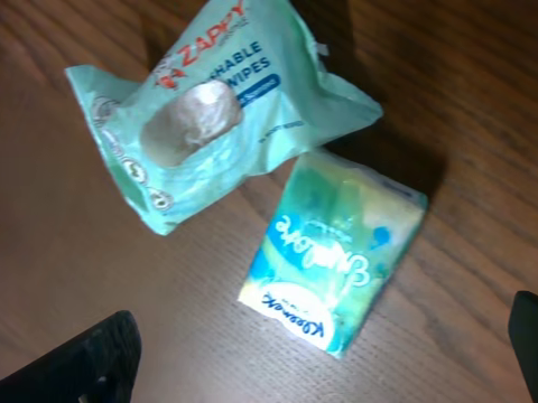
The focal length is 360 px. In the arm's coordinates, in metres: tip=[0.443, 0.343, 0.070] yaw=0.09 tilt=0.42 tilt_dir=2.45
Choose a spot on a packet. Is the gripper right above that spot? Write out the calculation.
Packet: at (345, 222)
Going straight down, the gripper lands at: (350, 276)
Offset right in the picture ≈ -0.002 m
Offset up in the picture ≈ 0.021 m
Picture right, in the arm's axes = (cos(yaw), sin(yaw)) = (cos(0.09), sin(0.09)) = (0.996, 0.090)
Picture up, in the arm's axes = (-sin(yaw), cos(yaw)) = (-0.090, 0.996)
Move = offset right * picture right + offset up * picture up = -0.002 * (0.996, 0.090) + 0.021 * (-0.090, 0.996) = (-0.004, 0.021) m
Goal = tip + move = (0.443, 0.343) + (-0.004, 0.021) = (0.439, 0.364) m
Distance to move = sqrt((-0.004)^2 + 0.021^2) = 0.021 m
Lined up (within 0.02 m)? 0.021 >= 0.02, so no
